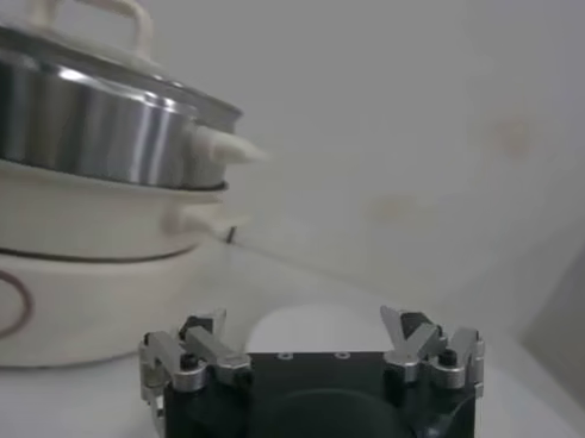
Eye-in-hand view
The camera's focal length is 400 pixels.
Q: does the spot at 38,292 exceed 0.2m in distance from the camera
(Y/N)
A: Y
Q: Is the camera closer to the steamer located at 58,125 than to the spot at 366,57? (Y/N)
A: Y
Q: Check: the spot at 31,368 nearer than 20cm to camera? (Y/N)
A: N
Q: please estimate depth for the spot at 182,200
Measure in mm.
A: 287mm
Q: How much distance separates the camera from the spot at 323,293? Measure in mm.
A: 595mm
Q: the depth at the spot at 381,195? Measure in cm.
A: 67.4cm
